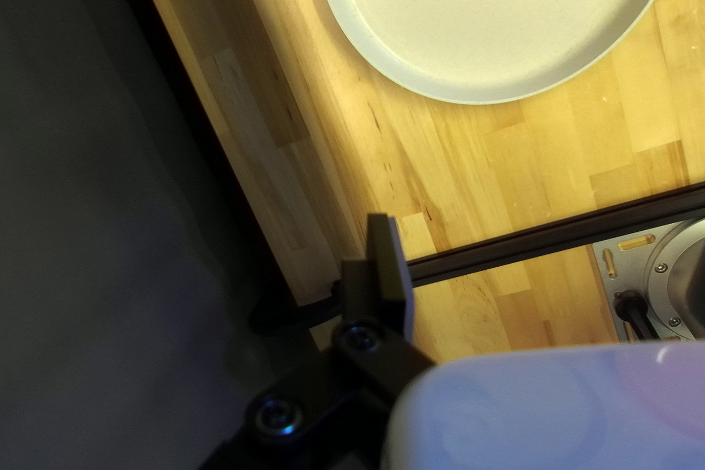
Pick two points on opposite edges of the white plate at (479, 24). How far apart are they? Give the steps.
Actual span ≈ 21.3 cm
Opposite edges: (341, 26), (631, 26)
Span in pixels = 631 − 341 = 290 px
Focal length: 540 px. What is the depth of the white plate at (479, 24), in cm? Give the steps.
Distance from the camera = focal length × actual span / span in pixels = 540 × 21.3 / 290 = 39.7 cm
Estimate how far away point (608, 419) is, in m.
0.068
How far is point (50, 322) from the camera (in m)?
0.406
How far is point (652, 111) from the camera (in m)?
0.419
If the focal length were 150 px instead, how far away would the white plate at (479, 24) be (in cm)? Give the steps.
Distance from the camera = focal length × actual span / span in pixels = 150 × 21.3 / 290 = 11.0 cm
